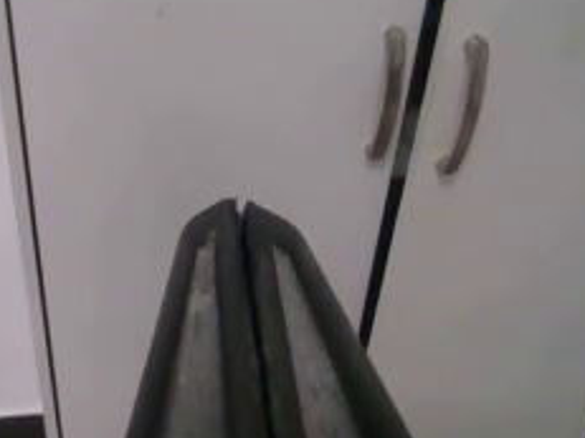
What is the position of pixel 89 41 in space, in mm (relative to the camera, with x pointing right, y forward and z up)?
(-110, 441, 96)

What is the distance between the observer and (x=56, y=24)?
42.9 cm

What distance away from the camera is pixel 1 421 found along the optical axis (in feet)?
3.205

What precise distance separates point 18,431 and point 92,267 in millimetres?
562

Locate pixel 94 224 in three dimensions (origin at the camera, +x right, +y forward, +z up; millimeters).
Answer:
(-125, 512, -3)

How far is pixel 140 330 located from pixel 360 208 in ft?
0.575

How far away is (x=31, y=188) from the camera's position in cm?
47.9

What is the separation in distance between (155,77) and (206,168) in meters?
0.072

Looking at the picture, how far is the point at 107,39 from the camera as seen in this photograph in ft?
1.455

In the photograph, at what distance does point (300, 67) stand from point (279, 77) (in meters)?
0.013

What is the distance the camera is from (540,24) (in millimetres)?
526

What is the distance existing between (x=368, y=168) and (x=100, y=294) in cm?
19.7

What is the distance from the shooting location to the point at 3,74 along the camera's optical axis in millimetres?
429

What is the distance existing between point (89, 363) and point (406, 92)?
28.7 centimetres

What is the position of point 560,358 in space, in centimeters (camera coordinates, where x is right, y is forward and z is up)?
(22.4, 73.3, -11.9)

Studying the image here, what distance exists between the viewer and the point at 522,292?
2.193ft

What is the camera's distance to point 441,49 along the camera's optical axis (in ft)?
1.692

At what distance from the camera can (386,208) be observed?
0.584 meters

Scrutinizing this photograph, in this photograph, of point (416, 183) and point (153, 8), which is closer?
point (153, 8)
